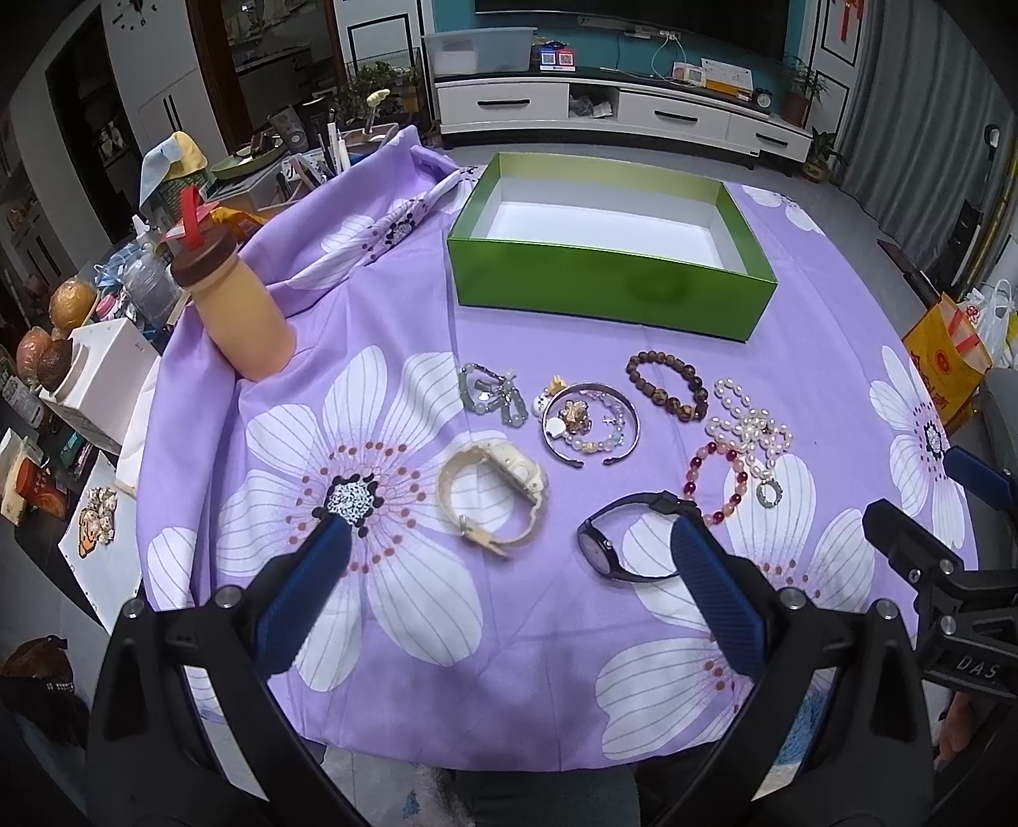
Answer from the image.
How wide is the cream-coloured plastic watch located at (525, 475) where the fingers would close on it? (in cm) 6.9cm
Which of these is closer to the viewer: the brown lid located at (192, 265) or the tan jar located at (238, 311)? the brown lid
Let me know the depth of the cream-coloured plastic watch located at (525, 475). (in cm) 21.5cm
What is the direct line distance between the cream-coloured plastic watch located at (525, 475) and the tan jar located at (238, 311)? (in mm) 259mm
